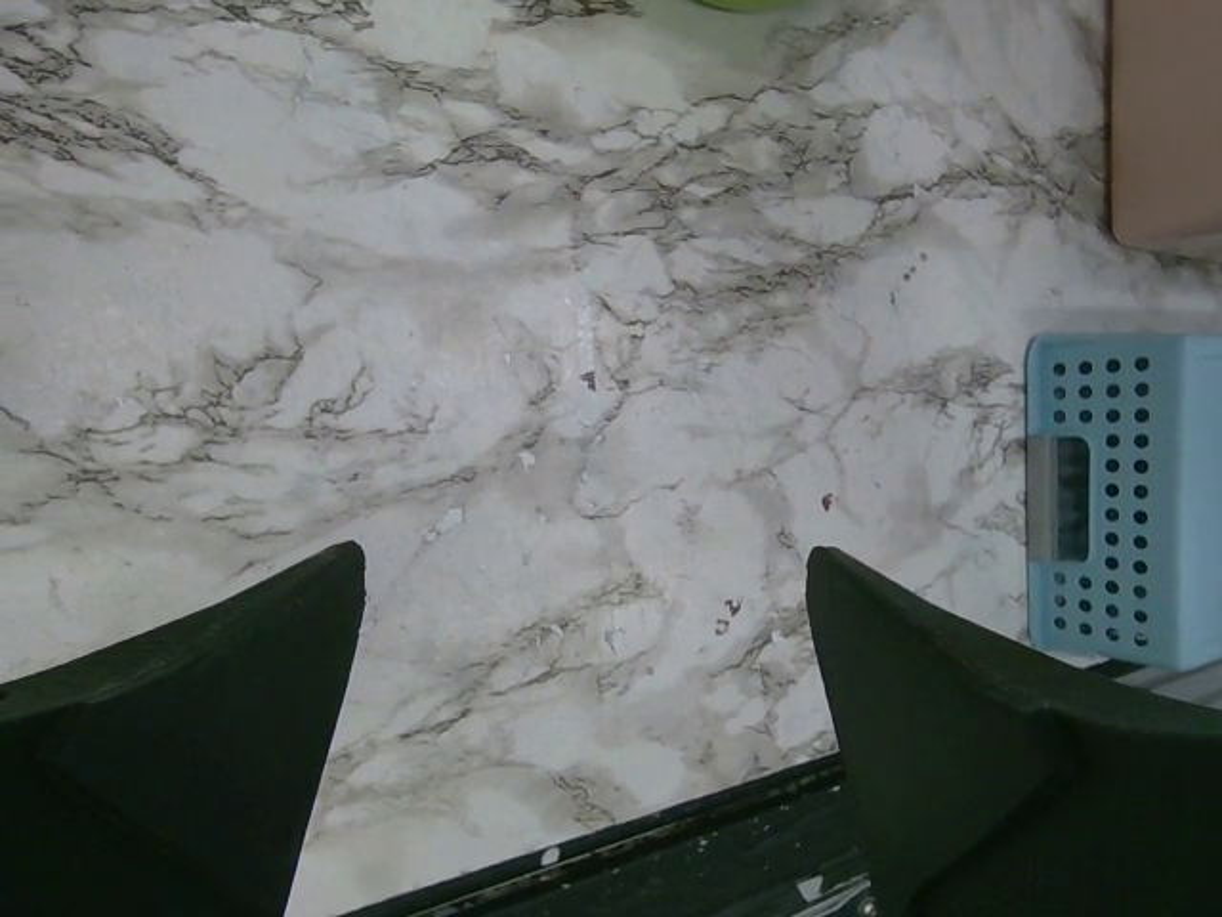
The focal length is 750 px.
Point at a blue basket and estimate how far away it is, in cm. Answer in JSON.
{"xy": [1121, 405], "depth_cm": 43.4}
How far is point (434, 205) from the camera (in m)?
0.303
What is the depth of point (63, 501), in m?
0.251
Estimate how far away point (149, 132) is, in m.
0.258
